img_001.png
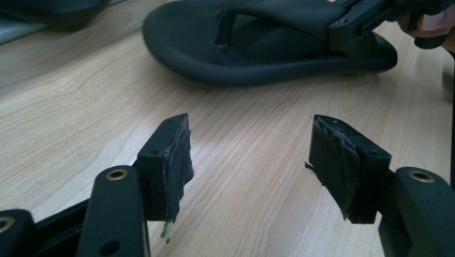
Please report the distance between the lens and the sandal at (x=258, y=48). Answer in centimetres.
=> 19.0
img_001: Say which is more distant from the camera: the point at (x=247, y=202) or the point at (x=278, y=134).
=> point at (x=278, y=134)
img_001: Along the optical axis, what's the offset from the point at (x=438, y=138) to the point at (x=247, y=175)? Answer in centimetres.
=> -9.4
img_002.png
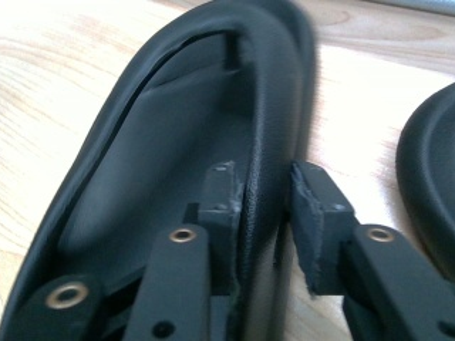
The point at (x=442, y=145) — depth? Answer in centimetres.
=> 10.8
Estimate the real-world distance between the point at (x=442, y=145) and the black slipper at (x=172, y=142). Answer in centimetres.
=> 12.4
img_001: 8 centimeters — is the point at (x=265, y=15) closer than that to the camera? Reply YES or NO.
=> NO
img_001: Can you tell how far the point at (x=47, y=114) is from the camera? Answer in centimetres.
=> 15.2
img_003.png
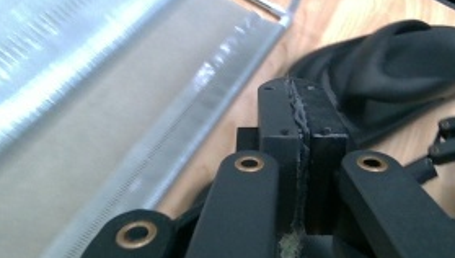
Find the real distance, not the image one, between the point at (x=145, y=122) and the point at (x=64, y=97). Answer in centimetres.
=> 21.3
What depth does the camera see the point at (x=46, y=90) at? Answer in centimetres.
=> 9.4
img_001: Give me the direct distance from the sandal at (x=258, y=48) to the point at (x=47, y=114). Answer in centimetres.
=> 15.8
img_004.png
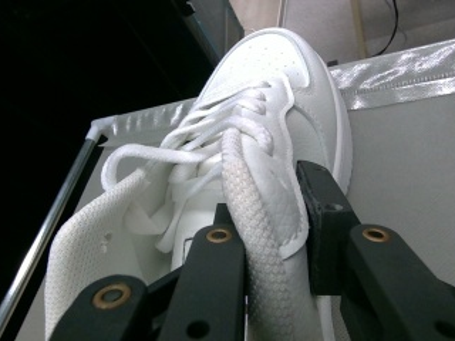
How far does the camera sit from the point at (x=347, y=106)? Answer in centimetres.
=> 20.1
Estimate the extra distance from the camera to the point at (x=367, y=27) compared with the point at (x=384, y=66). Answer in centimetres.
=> 119.4
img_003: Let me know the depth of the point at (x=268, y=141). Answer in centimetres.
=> 8.0
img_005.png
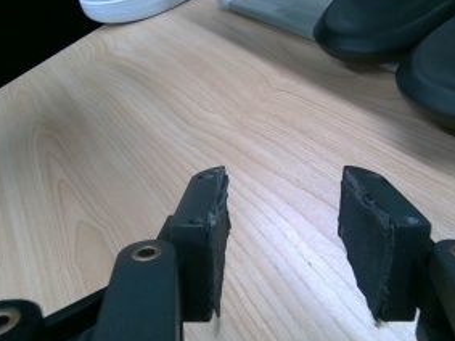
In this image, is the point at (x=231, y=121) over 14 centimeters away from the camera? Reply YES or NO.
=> YES
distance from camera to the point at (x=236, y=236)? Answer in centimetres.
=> 20.2
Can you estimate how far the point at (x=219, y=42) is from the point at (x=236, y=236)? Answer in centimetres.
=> 23.1
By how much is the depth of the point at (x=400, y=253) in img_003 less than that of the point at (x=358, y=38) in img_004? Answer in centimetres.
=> 127.8
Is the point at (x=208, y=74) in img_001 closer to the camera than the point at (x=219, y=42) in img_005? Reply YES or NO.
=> YES
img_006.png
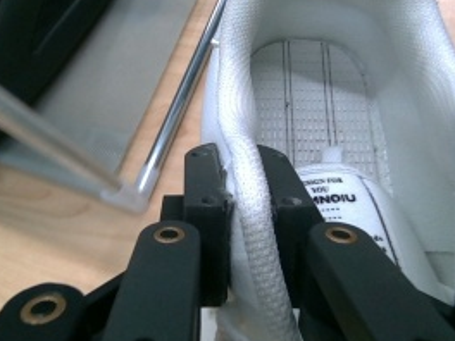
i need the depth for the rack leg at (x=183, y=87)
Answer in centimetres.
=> 24.0
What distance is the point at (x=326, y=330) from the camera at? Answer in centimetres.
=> 7.1
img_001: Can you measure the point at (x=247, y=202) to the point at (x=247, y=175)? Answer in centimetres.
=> 2.0
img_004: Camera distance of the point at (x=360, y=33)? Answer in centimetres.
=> 130.4
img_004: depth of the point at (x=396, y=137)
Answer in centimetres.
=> 17.3
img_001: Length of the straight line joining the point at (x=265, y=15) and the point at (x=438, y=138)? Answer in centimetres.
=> 25.5
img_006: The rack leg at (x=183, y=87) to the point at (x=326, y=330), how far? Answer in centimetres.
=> 19.4
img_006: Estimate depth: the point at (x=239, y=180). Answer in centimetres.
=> 8.8
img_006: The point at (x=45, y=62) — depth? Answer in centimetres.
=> 25.4
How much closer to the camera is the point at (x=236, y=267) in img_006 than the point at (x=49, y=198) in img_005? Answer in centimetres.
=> 20.5
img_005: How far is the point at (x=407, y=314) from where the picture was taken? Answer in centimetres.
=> 7.6
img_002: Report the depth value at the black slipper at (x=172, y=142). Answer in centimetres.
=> 17.0
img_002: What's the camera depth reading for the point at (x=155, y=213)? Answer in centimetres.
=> 15.4
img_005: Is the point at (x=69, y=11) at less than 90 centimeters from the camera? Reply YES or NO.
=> YES
